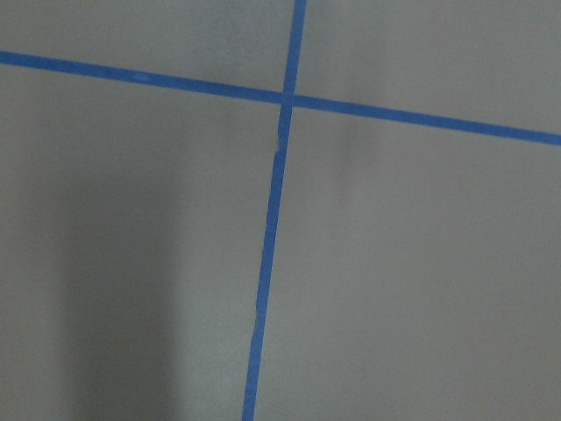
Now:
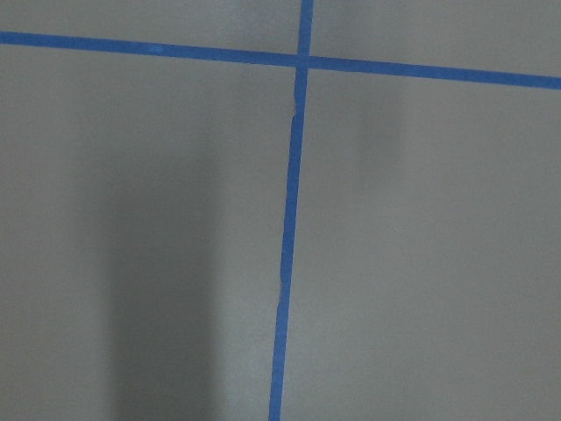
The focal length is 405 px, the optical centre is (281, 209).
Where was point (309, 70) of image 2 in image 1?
[294, 108]
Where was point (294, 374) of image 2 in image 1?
[266, 406]
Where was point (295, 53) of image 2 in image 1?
[281, 91]
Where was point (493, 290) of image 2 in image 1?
[457, 326]
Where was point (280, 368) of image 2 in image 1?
[252, 400]
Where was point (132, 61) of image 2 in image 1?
[116, 88]
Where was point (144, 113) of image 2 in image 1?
[125, 141]
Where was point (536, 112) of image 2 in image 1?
[502, 160]
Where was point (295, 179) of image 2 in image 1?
[275, 213]
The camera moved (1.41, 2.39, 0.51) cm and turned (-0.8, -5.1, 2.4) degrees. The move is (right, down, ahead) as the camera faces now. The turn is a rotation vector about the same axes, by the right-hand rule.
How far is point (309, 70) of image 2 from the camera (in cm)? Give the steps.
Same point in image 1: (294, 108)
Lens distortion: small
Without the rotation = (294, 108) rotated by (0.8, 5.1, -2.4) degrees = (326, 100)
Disparity in y = 100 - 70 = 30 px
Pixels from centre = 100 - 209 = -109 px
Depth = (focal length * move down - pixels from centre * move ahead) / disparity = (405 * 2.39 - (-109) * 0.51) / 30 = (967.95 - (-55.59)) / 30 = 1023.54 / 30 = 34.1 cm
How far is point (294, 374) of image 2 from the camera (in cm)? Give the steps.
Same point in image 1: (266, 406)
Lens distortion: small
Without the rotation = (266, 406) rotated by (0.8, 5.1, -2.4) degrees = (310, 399)
Disparity in y = 399 - 374 = 25 px
Pixels from centre = 399 - 209 = 190 px
Depth = (focal length * move down - pixels from centre * move ahead) / disparity = (405 * 2.39 - 190 * 0.51) / 25 = (967.95 - 96.9) / 25 = 871.05 / 25 = 34.8 cm
